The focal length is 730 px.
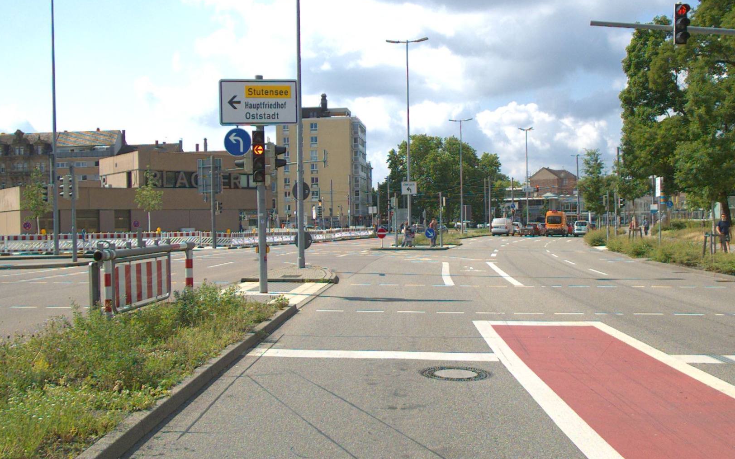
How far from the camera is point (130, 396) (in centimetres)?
559

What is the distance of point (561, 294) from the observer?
1616 centimetres

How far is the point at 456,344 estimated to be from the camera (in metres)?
9.36

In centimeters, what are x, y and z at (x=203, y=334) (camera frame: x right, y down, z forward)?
(-188, 115, 844)

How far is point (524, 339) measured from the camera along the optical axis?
32.1 feet

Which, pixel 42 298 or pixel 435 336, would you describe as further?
pixel 42 298

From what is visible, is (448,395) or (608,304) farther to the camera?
(608,304)

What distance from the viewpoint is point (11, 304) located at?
14349mm

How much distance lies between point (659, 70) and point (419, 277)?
35.7m

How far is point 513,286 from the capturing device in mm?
18413

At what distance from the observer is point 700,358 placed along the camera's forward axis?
8308 millimetres

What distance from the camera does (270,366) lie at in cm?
788

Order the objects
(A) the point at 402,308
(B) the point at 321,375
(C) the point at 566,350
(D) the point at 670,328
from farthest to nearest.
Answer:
(A) the point at 402,308, (D) the point at 670,328, (C) the point at 566,350, (B) the point at 321,375

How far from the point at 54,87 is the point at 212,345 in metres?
30.2

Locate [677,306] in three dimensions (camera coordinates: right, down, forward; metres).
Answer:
(5.87, 1.39, 13.63)

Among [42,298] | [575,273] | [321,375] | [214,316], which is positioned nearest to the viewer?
[321,375]

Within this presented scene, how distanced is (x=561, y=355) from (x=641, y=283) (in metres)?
11.6

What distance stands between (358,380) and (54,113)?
31.7 metres

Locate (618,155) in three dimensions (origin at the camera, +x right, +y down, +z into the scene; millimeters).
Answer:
(12667, -3544, 36388)

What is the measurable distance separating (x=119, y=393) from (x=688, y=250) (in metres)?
24.2

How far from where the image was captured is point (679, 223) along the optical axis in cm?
7137

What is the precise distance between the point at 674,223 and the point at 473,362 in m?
69.4

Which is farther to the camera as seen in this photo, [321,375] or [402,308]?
[402,308]
